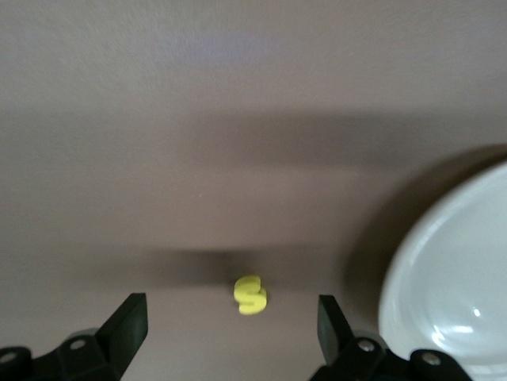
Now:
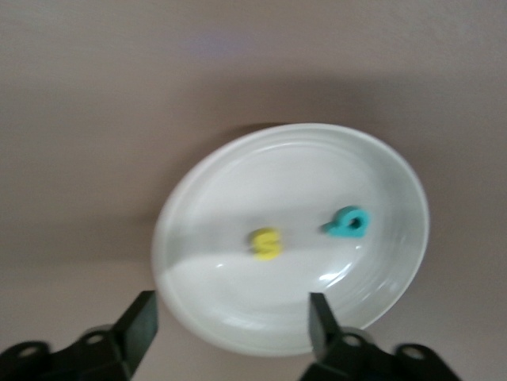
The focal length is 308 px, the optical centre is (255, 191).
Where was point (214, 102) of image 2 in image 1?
[471, 116]
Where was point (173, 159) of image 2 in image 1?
[409, 178]
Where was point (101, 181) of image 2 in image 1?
[324, 198]
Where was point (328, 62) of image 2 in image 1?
out of view
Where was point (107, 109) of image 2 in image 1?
[354, 118]
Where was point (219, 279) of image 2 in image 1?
[424, 318]
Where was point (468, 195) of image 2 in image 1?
out of view
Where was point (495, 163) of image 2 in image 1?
out of view
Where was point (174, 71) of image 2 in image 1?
[438, 79]
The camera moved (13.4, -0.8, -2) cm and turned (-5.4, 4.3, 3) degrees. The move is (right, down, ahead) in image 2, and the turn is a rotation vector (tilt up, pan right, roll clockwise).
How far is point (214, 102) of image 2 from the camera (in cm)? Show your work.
In image 1: (471, 116)
Lens distortion: small
Without the rotation = (471, 116) rotated by (5.4, -4.3, -3) degrees = (439, 78)
Disparity in x = 439 - 214 = 225 px
Pixels from centre = 439 - 255 = 184 px
Depth = (focal length · move right - pixels from centre · move ahead) / disparity = (308 · 13.4 - 184 · (-2)) / 225 = (4127.2 - (-368)) / 225 = 4495.2 / 225 = 20.0 cm
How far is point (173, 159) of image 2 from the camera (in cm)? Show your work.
In image 1: (409, 178)
Lens distortion: small
Without the rotation = (409, 178) rotated by (5.4, -4.3, -3) degrees = (381, 142)
Disparity in x = 381 - 173 = 208 px
Pixels from centre = 381 - 255 = 126 px
Depth = (focal length · move right - pixels from centre · move ahead) / disparity = (308 · 13.4 - 126 · (-2)) / 208 = (4127.2 - (-252)) / 208 = 4379.2 / 208 = 21.1 cm
